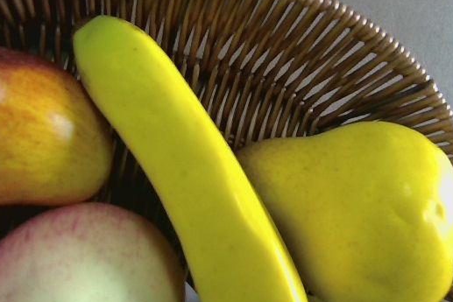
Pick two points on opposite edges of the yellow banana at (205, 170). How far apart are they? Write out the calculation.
Real size ~ 2.7 cm
Edges: (158, 194), (234, 156)
Apparent size = sqrt((234 - 158)**2 + (194 - 156)**2) = 85 px
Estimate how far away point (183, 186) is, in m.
0.119
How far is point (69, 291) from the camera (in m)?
0.114
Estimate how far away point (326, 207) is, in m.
0.138
